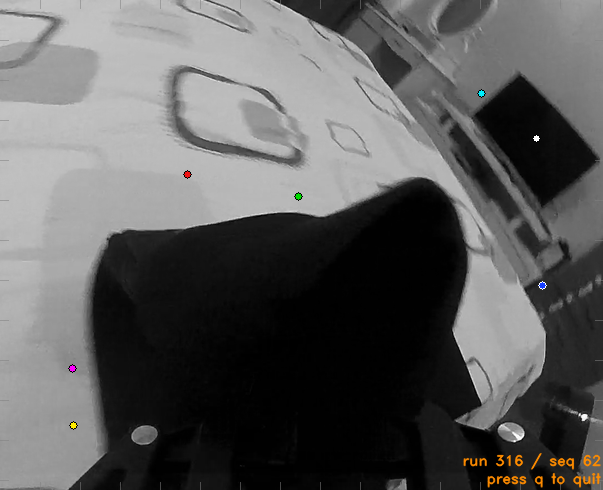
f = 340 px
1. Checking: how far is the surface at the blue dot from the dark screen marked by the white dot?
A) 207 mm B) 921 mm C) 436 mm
B)
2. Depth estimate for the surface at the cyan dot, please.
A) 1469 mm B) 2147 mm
B)
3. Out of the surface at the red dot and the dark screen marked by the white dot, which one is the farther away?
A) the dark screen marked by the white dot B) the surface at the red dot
A)
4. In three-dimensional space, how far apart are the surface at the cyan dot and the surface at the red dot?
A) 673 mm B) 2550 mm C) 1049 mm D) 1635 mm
B)
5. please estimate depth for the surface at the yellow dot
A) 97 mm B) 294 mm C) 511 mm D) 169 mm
D)
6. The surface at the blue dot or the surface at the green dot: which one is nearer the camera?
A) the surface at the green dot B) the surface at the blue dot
A)
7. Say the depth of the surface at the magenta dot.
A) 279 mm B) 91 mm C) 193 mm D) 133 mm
C)
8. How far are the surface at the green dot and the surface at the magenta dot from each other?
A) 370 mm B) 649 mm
A)
